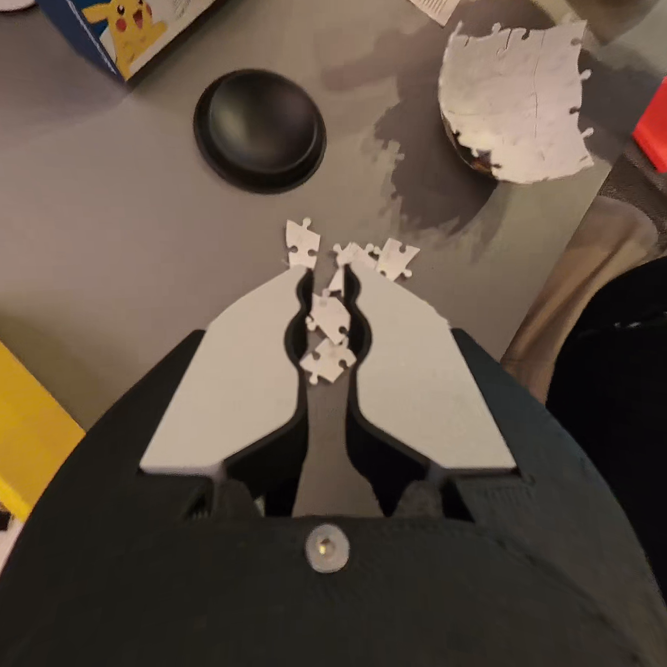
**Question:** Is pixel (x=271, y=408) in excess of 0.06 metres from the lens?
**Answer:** Yes.

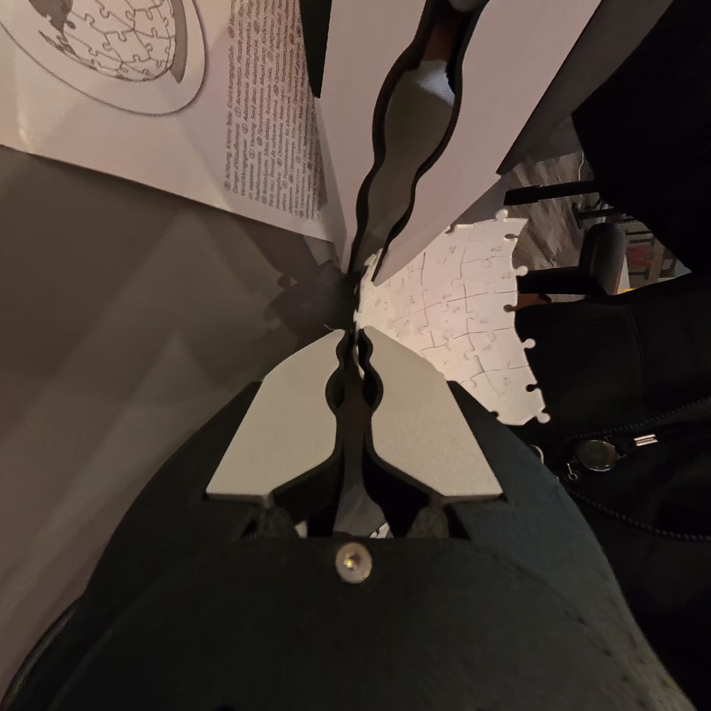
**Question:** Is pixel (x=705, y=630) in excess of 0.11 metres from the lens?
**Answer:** Yes.

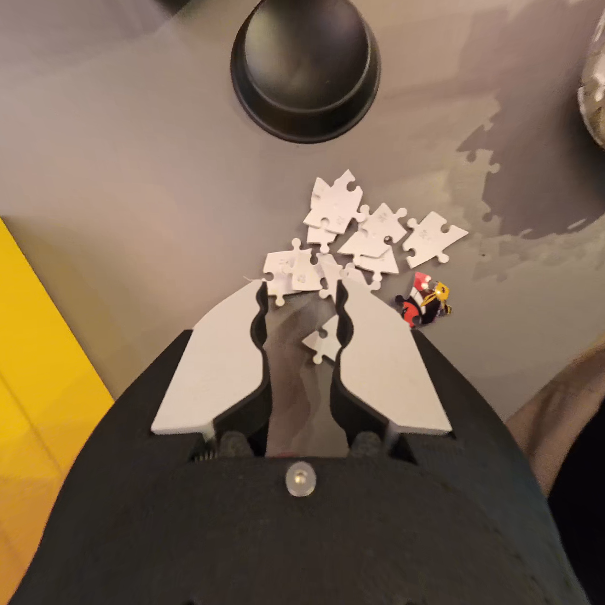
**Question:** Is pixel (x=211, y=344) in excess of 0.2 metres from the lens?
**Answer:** No.

